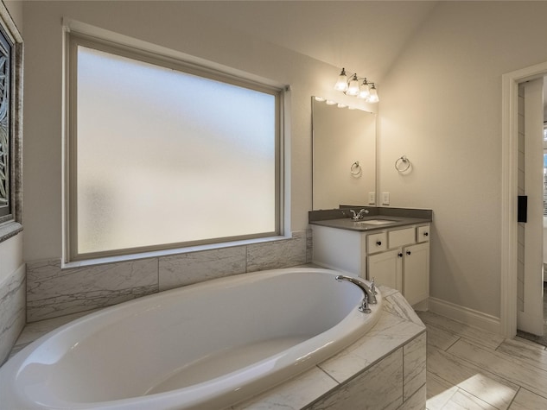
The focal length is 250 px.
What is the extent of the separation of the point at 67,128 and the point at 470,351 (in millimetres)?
2902

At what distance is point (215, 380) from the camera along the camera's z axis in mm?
745

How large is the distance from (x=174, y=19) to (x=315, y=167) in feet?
4.80

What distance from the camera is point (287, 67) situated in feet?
6.79

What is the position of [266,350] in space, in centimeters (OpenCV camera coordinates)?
(-4, 90, 156)

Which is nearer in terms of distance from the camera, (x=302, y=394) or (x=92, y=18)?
(x=302, y=394)

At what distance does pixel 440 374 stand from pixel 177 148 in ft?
7.25

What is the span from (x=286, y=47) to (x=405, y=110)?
4.28 feet

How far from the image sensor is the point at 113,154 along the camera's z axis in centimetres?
154

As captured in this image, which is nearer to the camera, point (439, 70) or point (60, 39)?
point (60, 39)

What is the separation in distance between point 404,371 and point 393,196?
188cm

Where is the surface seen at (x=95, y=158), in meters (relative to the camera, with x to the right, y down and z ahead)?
(-1.05, -0.28, 1.49)

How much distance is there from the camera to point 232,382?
0.73 m

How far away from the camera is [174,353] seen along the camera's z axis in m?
1.36

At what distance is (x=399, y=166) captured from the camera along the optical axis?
99.5 inches

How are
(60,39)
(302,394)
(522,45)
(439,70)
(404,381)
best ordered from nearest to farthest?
(302,394), (404,381), (60,39), (522,45), (439,70)

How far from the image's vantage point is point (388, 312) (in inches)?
49.4

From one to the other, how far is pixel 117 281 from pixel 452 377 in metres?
2.03

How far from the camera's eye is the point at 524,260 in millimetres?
1899

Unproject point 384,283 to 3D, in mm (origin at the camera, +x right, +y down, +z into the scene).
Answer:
(843, 600, 1924)

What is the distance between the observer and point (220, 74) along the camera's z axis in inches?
74.8

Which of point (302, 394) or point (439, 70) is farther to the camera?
point (439, 70)

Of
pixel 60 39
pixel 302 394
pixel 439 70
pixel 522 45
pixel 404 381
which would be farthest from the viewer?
pixel 439 70
